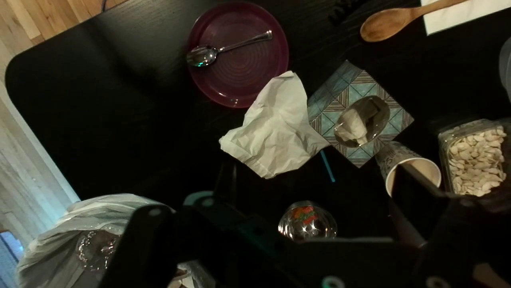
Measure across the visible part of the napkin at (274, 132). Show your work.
Real size ~ 16.2 cm
Edges: (252, 103), (300, 166)
Apparent size = sqrt((300 - 252)**2 + (166 - 103)**2) = 79 px
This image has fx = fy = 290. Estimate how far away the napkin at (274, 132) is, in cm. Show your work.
Depth = focal length * real size / apparent size = 290 * 16.2 / 79 = 59.5 cm
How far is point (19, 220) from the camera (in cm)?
169.2
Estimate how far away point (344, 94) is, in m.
0.429
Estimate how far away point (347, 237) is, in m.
0.681
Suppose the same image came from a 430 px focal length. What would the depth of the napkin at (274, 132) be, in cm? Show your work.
Depth = focal length * real size / apparent size = 430 * 16.2 / 79 = 88.2 cm
